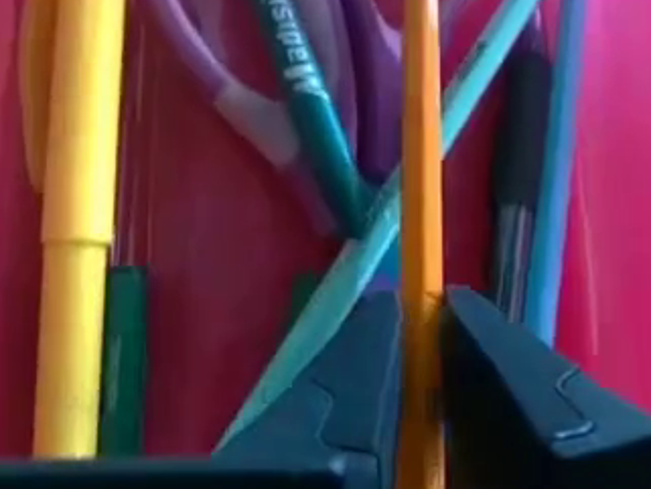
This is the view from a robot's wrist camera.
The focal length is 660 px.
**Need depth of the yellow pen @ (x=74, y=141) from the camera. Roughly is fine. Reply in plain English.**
Maybe 11 cm.

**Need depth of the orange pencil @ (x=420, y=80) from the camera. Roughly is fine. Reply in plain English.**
Maybe 9 cm.

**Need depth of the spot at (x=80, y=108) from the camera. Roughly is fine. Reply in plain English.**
Maybe 11 cm.

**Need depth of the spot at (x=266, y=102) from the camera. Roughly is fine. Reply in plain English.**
Maybe 12 cm.

